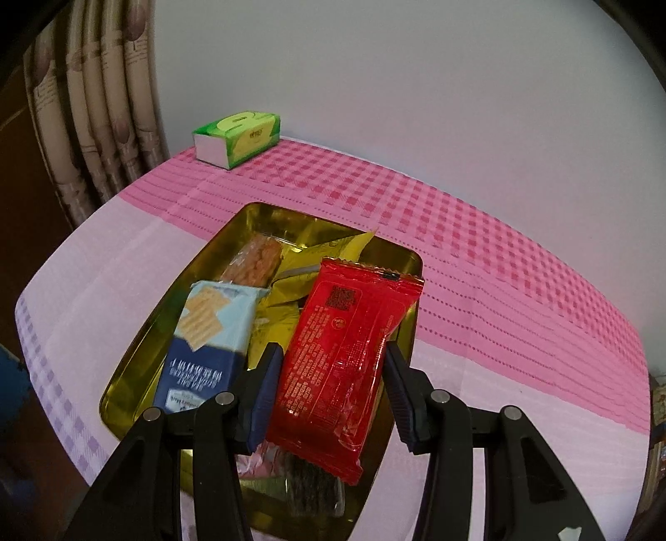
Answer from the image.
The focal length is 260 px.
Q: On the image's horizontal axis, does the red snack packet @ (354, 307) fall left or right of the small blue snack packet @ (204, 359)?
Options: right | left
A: right
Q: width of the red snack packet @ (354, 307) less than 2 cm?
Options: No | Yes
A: No
